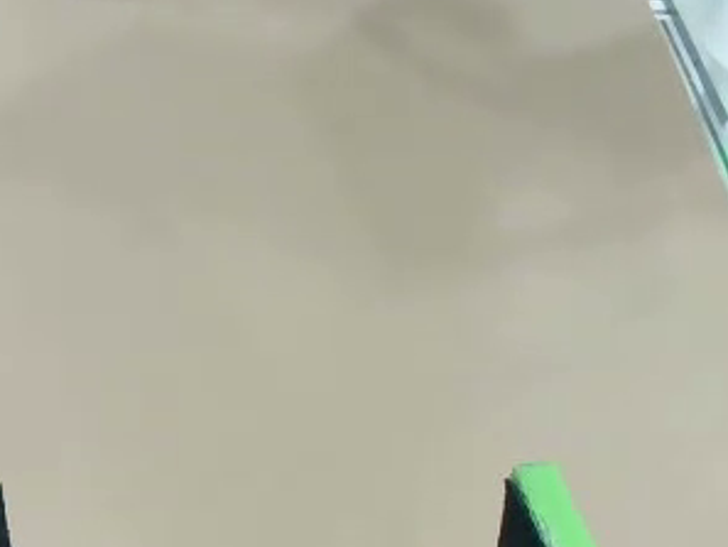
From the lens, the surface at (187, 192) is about 55.9cm away.
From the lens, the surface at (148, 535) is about 41.7cm away.
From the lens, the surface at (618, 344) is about 50.1cm away.
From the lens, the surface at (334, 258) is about 53.2cm away.
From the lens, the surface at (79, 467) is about 43.7cm away.
